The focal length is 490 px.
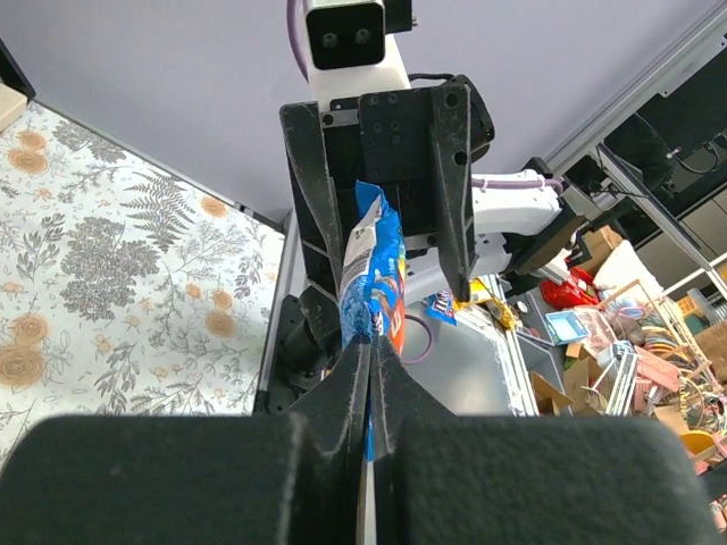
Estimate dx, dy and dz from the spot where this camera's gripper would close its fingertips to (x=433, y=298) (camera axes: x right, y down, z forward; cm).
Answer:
(13.3, 2.9, 79.2)

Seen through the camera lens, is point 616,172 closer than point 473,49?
No

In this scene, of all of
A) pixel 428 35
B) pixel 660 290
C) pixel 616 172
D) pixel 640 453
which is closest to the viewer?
pixel 640 453

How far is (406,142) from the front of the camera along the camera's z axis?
27.7 cm

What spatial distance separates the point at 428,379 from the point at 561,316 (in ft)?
9.443

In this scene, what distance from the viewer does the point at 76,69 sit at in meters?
0.711

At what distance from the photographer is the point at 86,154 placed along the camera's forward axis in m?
0.665

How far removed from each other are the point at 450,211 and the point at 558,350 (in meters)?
3.210

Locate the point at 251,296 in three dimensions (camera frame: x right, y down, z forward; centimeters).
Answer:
(-15.6, 3.5, 69.0)

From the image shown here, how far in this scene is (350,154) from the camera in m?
0.287

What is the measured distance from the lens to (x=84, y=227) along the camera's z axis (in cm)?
59.2

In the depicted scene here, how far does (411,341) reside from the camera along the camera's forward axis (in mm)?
849

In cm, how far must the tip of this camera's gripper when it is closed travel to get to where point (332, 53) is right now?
19.0

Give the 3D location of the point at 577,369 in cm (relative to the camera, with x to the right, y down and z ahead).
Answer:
(134.4, 61.0, 300.4)

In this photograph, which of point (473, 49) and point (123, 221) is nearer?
point (123, 221)

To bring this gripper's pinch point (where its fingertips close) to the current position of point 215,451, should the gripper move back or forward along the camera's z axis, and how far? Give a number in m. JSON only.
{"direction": "back", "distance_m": 0.117}

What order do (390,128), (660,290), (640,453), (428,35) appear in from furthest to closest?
(660,290) → (428,35) → (390,128) → (640,453)

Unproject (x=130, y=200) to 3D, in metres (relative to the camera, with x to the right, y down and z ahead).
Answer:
(-0.313, -0.097, 0.664)

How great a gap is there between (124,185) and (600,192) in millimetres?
865

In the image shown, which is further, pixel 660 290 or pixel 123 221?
pixel 660 290

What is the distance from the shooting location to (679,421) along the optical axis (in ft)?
8.992

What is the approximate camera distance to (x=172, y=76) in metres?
0.720

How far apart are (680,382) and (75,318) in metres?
3.442

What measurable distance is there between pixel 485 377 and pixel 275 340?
0.452 m

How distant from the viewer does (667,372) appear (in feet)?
9.893

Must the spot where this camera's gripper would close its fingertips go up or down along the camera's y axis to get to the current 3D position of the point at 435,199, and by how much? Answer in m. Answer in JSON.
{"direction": "up", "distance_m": 0.060}

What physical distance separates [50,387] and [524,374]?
85.7 centimetres
